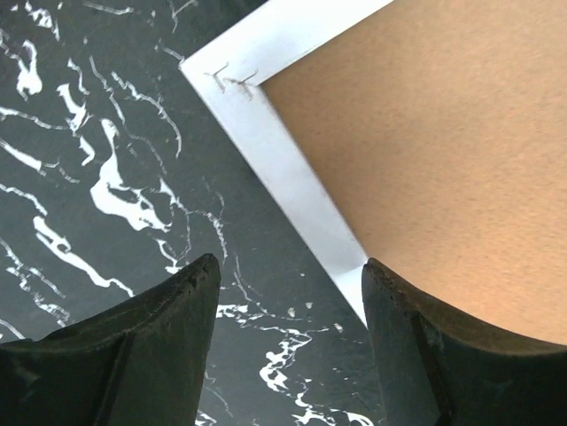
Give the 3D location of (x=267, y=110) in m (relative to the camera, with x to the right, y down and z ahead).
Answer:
(-0.005, -0.034, 0.130)

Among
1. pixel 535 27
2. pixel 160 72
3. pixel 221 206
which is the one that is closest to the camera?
pixel 535 27

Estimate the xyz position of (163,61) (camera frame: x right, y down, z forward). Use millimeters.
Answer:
(-45, -57, 145)

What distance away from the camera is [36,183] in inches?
7.27

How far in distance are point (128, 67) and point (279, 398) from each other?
0.226 meters

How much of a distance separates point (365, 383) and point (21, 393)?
0.760 feet

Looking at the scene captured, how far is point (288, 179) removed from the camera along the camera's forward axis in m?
0.141

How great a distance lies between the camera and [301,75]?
5.07 inches

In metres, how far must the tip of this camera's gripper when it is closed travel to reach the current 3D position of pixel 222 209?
0.048

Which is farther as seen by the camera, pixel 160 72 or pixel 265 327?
pixel 265 327

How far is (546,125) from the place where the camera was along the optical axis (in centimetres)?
12.4

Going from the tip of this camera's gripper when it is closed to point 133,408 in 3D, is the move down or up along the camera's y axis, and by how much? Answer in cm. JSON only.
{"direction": "down", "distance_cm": 1.7}

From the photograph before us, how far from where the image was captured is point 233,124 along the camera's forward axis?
131 mm

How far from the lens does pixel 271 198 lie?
17.3cm

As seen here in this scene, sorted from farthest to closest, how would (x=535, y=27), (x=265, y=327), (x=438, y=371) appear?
(x=265, y=327) → (x=535, y=27) → (x=438, y=371)

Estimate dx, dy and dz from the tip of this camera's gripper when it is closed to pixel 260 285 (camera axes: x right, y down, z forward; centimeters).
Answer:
(-1.5, 1.9, 5.6)

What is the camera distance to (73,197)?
187 millimetres

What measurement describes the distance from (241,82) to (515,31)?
8.5cm

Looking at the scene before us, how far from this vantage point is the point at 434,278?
0.164m

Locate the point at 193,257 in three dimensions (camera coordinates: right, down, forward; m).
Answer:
(-0.046, 0.023, 0.199)

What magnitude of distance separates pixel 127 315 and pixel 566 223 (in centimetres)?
15.4

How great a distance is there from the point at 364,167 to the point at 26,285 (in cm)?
21.0

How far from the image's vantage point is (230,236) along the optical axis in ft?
0.619

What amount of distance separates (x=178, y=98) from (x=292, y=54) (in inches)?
2.13

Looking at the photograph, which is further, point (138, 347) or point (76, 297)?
point (76, 297)

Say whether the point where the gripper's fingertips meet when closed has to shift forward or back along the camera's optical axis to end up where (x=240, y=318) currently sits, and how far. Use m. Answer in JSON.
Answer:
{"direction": "forward", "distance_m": 0.073}

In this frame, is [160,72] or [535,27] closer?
[535,27]
